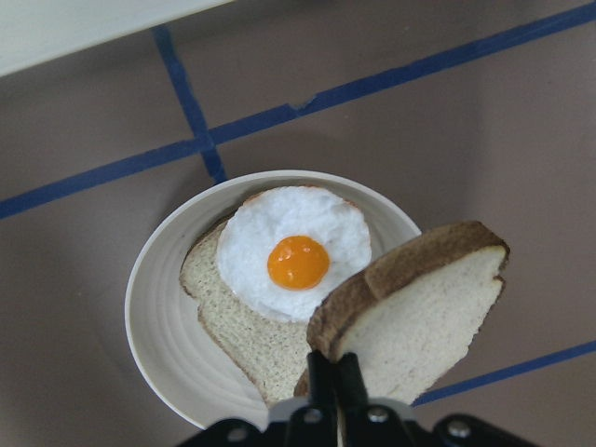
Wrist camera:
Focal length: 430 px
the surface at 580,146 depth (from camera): 28 cm
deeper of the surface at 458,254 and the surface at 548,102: the surface at 548,102
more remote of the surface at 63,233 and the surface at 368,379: the surface at 63,233
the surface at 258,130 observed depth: 26 cm
